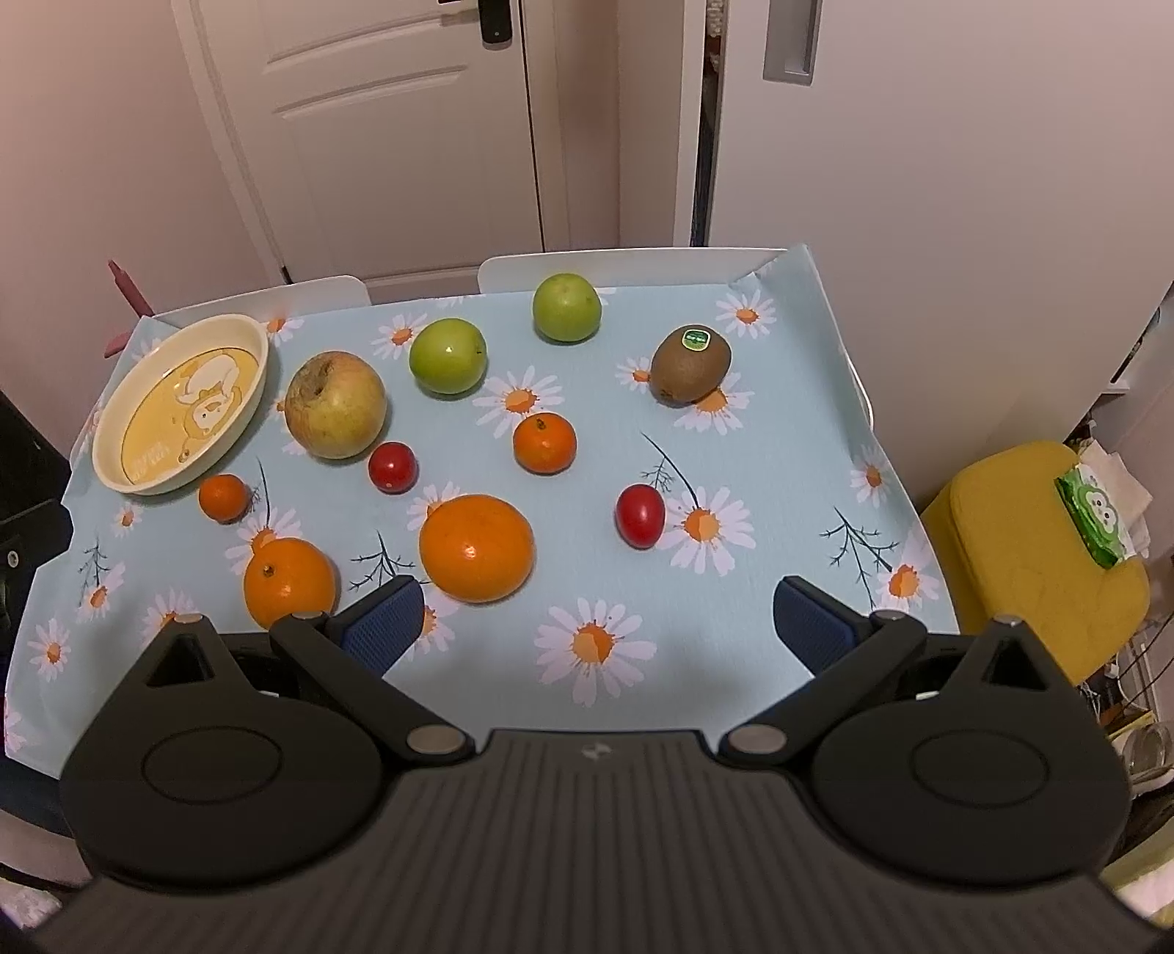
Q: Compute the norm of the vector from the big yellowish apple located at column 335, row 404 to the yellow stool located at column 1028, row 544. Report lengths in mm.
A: approx 891 mm
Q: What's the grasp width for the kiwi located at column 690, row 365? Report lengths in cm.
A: Something like 5 cm.
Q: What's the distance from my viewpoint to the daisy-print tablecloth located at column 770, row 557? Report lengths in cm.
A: The depth is 31 cm.
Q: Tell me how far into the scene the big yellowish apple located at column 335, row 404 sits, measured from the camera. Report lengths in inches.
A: Its depth is about 13 in.
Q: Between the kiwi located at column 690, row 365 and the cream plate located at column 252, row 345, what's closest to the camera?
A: The kiwi.
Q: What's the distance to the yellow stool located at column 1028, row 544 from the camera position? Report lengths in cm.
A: It's roughly 62 cm from the lens.
